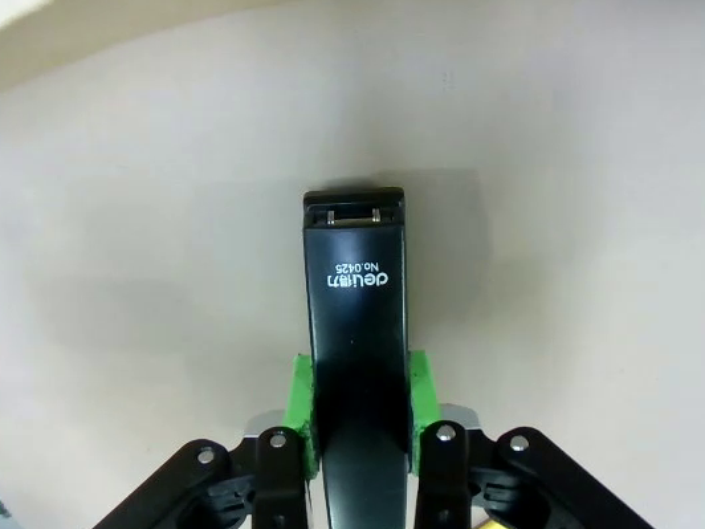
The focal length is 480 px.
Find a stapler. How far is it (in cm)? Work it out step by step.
Position in the image: (357, 358)
Endpoints: (312, 364), (409, 360)
Apparent size = sqrt((409 - 312)^2 + (364 - 360)^2) = 97 px
True size ≈ 2.7 cm
Distance = focal length * true size / apparent size = 480 * 2.7 / 97 = 13.4 cm
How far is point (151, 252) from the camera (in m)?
0.177
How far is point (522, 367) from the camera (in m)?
0.193
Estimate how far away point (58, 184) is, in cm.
16.7
